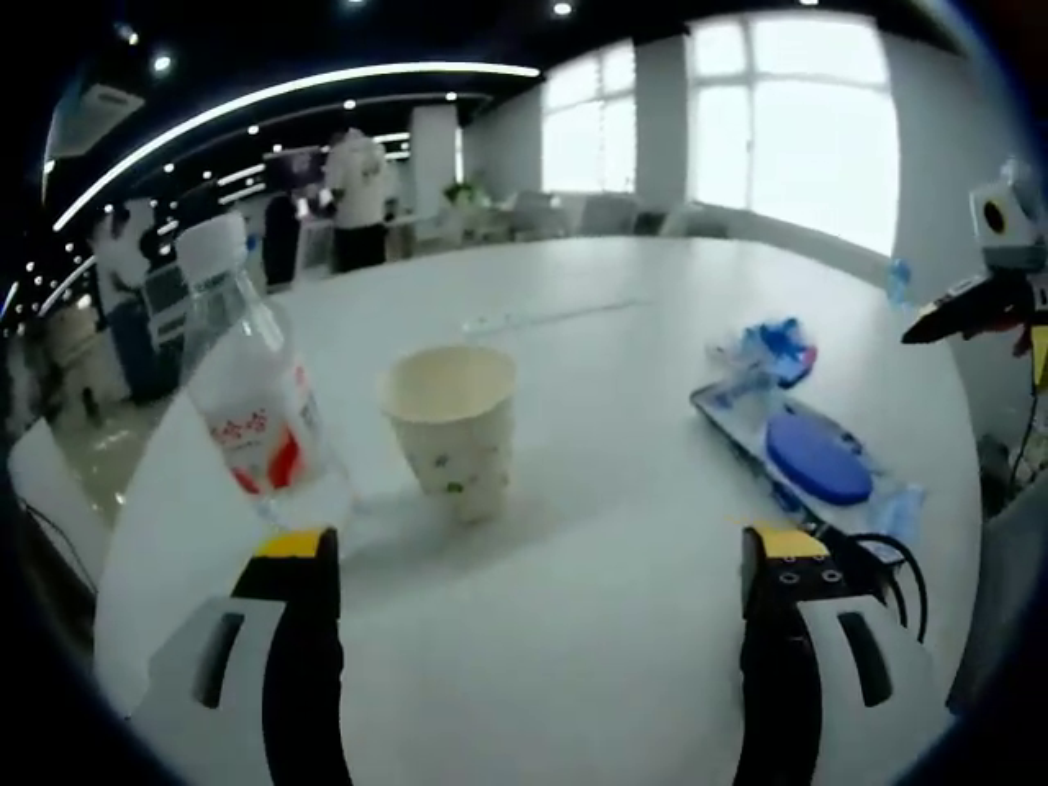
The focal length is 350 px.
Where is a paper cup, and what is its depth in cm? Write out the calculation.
Pixel: (446, 400)
Edges: (440, 500), (449, 348)
Apparent size = sqrt((449 - 440)^2 + (500 - 348)^2) = 152 px
Physical size: about 8.2 cm
Depth = focal length * physical size / apparent size = 350 * 8.2 / 152 = 18.9 cm
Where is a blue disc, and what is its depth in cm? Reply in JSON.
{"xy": [809, 454], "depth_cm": 19.5}
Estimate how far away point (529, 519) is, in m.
0.184
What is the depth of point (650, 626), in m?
0.125
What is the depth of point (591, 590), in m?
0.145
